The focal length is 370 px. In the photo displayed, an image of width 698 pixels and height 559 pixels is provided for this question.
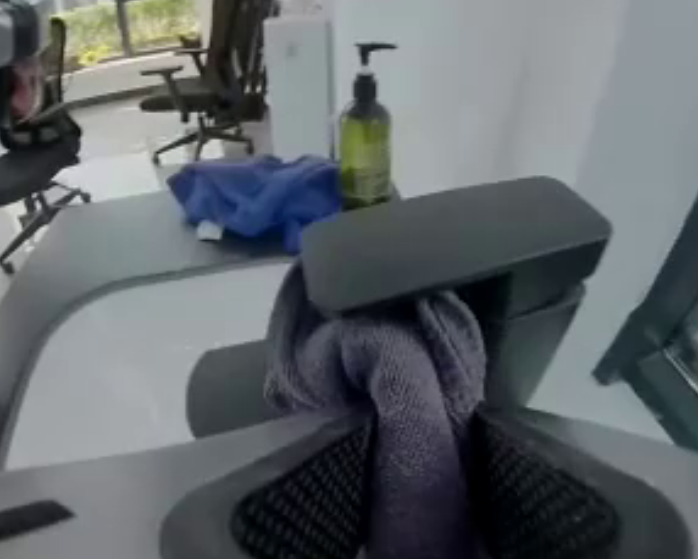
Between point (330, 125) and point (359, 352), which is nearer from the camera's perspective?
point (359, 352)

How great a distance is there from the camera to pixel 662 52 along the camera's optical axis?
0.595 ft

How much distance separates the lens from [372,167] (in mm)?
391

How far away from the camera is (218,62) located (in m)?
1.901

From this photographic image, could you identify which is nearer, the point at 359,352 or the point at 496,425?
the point at 496,425

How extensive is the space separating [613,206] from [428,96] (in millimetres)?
359

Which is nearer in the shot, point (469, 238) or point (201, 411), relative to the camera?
point (469, 238)

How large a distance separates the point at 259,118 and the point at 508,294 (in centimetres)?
258.4

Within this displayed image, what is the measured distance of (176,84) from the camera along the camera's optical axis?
184.5cm

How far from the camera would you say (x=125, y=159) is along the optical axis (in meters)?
2.419

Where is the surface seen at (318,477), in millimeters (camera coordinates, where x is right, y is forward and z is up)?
(-8, 81, -44)

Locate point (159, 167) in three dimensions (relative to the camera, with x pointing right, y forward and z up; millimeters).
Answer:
(-1275, 2320, 703)

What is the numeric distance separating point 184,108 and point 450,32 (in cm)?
198.4

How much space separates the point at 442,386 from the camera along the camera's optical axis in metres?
0.104

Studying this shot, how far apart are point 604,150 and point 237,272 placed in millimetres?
361

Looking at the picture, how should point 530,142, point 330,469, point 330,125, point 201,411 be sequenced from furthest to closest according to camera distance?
point 330,125 > point 530,142 > point 201,411 > point 330,469

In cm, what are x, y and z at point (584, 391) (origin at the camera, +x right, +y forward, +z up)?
(39.7, 55.1, -20.8)

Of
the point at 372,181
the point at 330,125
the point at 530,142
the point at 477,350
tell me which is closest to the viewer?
the point at 477,350

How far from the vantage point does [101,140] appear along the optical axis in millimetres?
2682

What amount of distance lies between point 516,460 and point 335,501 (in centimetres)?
4.5

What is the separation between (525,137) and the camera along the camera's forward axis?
0.312 metres

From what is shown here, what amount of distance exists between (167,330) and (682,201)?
1.807 ft

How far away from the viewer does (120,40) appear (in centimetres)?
324.8
